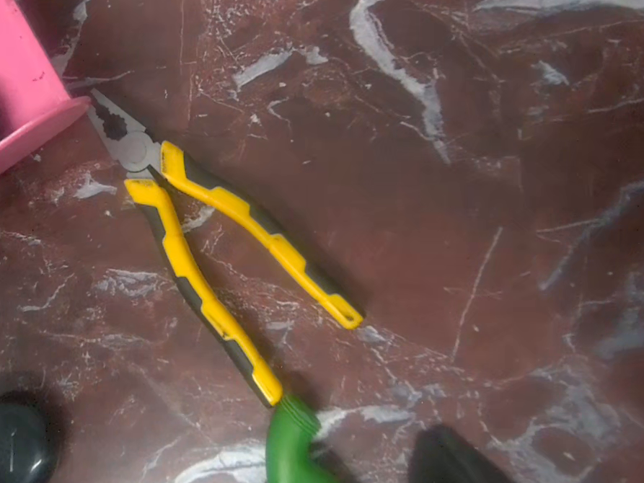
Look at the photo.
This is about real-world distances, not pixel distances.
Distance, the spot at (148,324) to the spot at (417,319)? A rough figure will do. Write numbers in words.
Thirteen centimetres
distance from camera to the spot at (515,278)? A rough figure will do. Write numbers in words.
Twenty-six centimetres
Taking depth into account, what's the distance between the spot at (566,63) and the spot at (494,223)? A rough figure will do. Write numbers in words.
Eight centimetres
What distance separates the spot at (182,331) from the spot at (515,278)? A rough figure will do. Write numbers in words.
Sixteen centimetres
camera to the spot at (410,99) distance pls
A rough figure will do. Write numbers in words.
Twenty-six centimetres
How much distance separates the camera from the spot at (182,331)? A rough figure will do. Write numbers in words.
Twenty-five centimetres
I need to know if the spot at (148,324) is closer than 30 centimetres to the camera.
Yes
